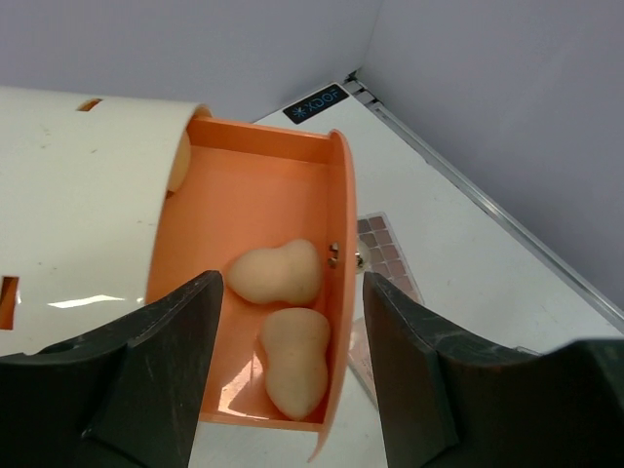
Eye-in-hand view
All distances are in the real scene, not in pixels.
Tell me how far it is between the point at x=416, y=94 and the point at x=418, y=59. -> about 5.0 cm
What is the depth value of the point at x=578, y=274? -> about 50.7 cm
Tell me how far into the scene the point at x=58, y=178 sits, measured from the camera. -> about 17.3 cm
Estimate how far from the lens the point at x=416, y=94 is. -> about 57.7 cm
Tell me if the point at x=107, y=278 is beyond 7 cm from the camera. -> yes
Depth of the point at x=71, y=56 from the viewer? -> about 31.0 cm
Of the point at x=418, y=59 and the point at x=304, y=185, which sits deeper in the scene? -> the point at x=418, y=59
